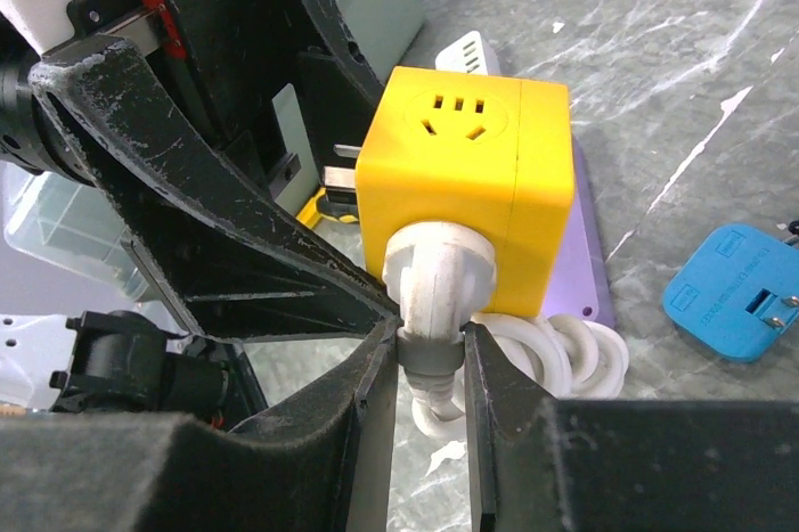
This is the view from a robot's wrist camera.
Which would survive longer if the image were gradually cropped from the right: the plug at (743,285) or the yellow cube socket? the yellow cube socket
Suppose I flip the picture like a mirror. Where does the plug land relative to the yellow cube socket: left or right? left
With image rows numbered from the top starting at zero, is the row number of the yellow cube socket smaller than that of the plug? yes
